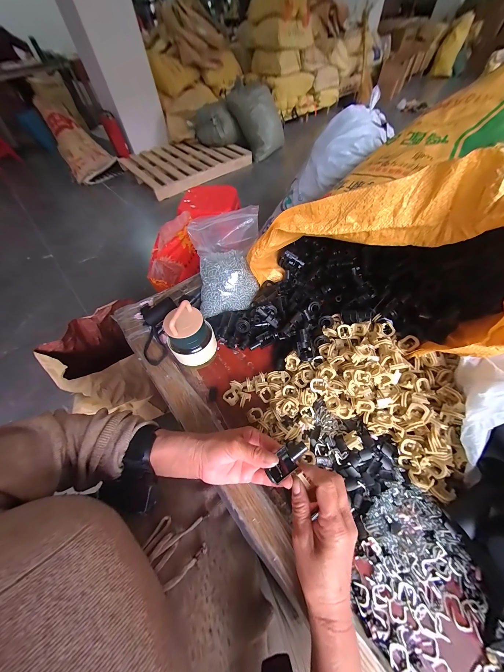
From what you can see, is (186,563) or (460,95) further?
(460,95)

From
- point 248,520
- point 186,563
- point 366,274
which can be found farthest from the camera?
point 366,274

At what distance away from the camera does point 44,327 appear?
57.33 inches

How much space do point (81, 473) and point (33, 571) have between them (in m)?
0.115

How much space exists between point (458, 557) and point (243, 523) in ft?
0.856

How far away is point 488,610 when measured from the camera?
23.3 cm

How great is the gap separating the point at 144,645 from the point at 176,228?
847 mm

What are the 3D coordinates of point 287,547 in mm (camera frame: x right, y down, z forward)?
(43, 256, 261)

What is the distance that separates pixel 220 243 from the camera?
458mm

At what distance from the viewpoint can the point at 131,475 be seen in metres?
0.268

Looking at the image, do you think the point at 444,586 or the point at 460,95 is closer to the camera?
the point at 444,586

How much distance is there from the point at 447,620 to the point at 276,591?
0.226 metres

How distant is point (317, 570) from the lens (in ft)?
0.647

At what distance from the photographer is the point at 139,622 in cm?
15.6

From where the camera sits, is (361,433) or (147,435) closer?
(147,435)

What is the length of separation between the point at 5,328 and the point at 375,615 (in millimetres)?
2152

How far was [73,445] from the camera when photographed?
0.262 meters

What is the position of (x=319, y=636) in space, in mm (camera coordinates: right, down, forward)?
(58, 259, 185)

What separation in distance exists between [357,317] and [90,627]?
42.9 cm

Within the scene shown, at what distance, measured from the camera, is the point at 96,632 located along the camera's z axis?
0.467 feet

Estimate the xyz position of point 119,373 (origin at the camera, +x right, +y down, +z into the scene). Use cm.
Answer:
(-38.0, 10.8, 61.5)

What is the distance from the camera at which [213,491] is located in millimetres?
350

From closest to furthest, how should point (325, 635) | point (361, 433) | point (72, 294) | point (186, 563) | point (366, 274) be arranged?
point (325, 635), point (186, 563), point (361, 433), point (366, 274), point (72, 294)
